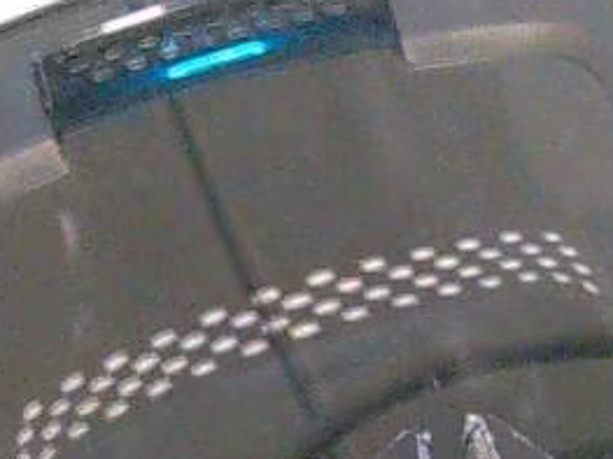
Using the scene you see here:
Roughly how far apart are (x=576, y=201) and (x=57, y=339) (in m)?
0.24

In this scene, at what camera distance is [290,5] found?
41.5cm

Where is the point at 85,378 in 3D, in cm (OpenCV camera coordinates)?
(-9.1, 6.2, 39.0)

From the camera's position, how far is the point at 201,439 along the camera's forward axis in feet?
1.30

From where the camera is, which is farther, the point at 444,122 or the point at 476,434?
the point at 444,122

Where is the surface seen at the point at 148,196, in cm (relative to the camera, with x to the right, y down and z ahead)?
(-6.6, -1.3, 39.9)

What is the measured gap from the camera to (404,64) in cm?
42.2

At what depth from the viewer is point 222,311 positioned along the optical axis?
0.40 meters

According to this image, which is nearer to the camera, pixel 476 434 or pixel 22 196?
pixel 476 434

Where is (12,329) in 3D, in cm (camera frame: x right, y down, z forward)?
(-11.9, 4.1, 38.6)

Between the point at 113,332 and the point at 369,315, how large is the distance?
0.11m

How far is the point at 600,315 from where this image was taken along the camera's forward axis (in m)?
0.43

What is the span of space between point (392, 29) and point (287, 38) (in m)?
0.05

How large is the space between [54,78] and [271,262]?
0.380ft

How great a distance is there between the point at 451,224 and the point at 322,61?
90mm

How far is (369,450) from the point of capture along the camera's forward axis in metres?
0.41

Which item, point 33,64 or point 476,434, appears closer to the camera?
point 476,434

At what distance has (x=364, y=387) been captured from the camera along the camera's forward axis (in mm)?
411

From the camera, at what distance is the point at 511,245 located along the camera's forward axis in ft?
1.40

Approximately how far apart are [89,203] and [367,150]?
0.12 meters

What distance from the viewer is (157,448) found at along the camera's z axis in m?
0.39
